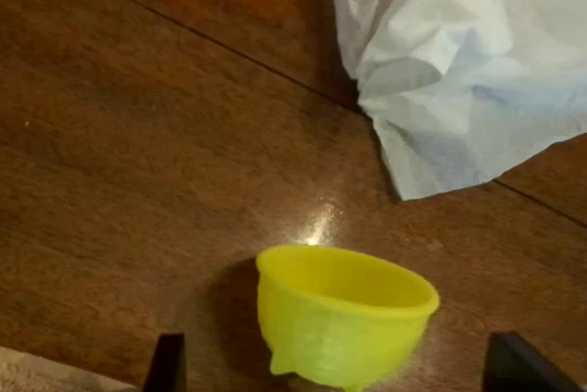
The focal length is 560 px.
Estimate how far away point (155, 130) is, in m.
0.210
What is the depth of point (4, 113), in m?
0.195
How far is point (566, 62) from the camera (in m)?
0.244
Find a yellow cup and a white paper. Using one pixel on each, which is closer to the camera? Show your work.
Yellow cup: at (346, 307), depth: about 15.7 cm
White paper: at (491, 77), depth: about 22.6 cm
Depths: 15.7 < 22.6
Closer to the camera: yellow cup
